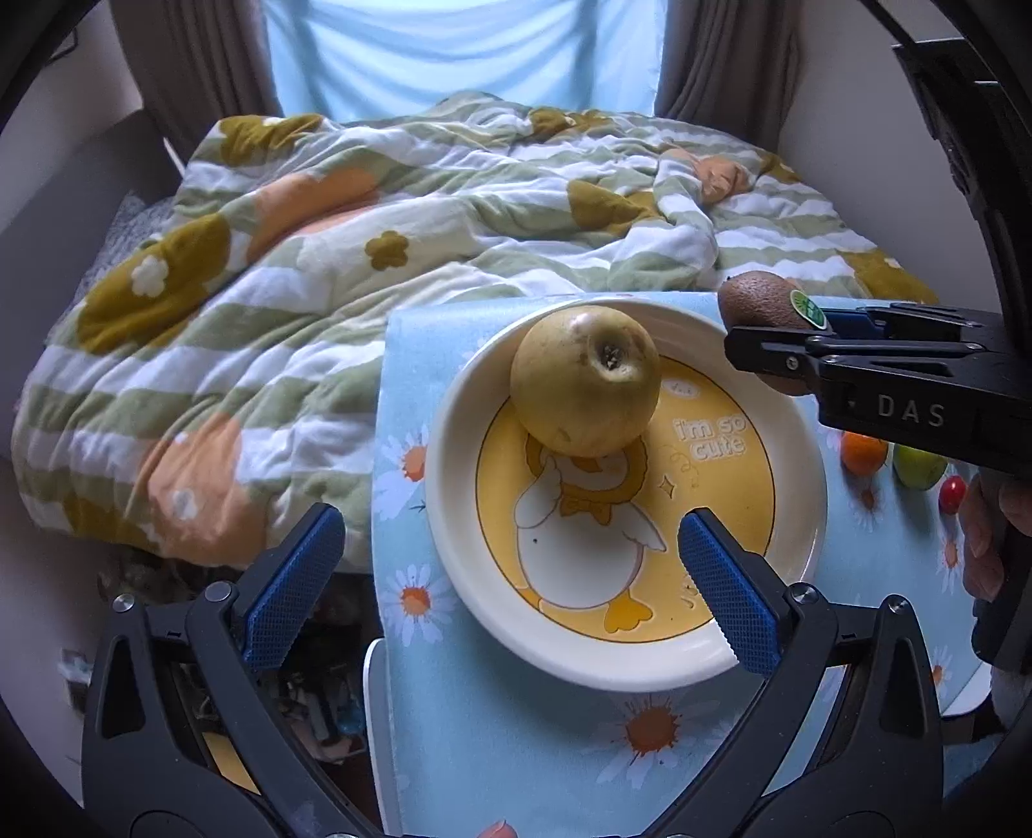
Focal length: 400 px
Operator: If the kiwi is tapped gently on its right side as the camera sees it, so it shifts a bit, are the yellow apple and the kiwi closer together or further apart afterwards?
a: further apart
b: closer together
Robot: b
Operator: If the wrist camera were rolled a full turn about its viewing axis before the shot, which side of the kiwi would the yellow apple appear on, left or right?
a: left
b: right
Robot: a
